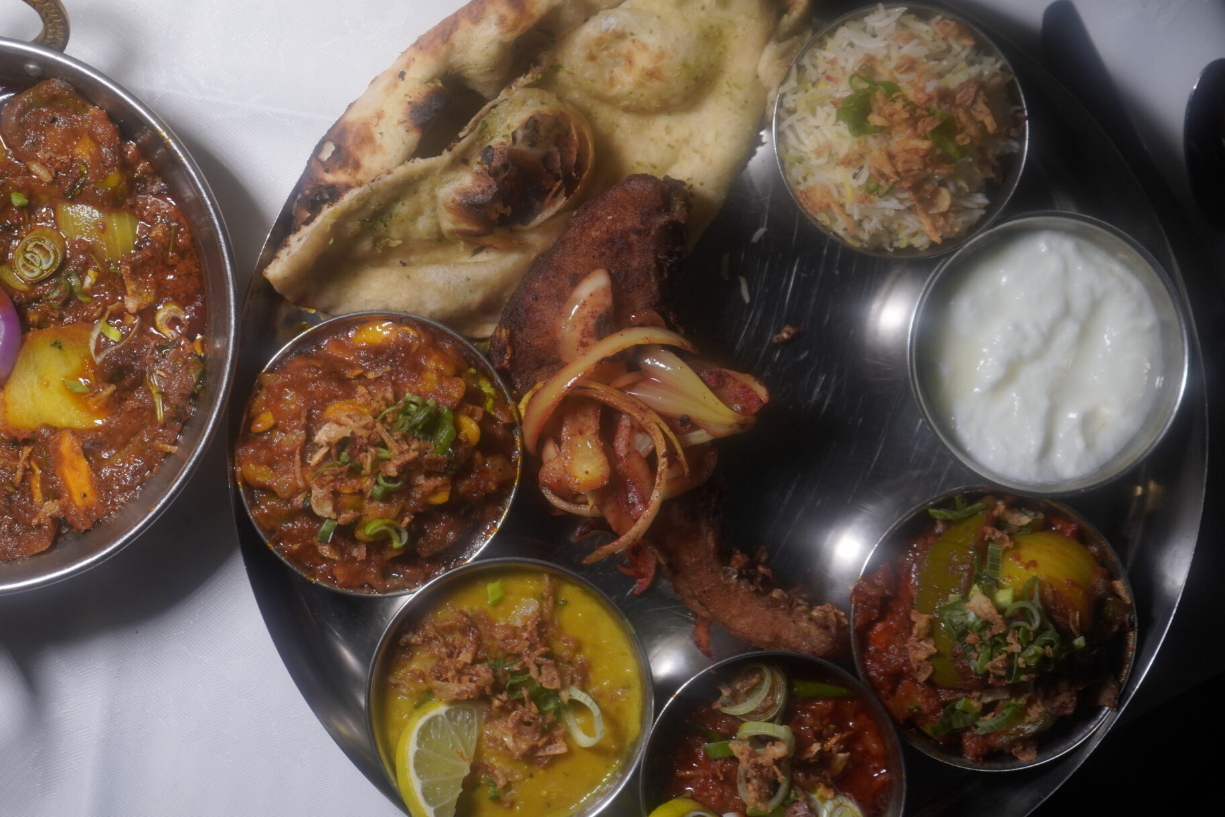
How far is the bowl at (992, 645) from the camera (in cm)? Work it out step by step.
Endpoints: (852, 627), (1135, 627)
Physical size ~ 9.4 cm
Size in pixels = 1135 - 852 = 283 px
Focal length ~ 2090 px
Distance = focal length * physical size / size in pixels = 2090 * 9.4 / 283 = 69.4 cm
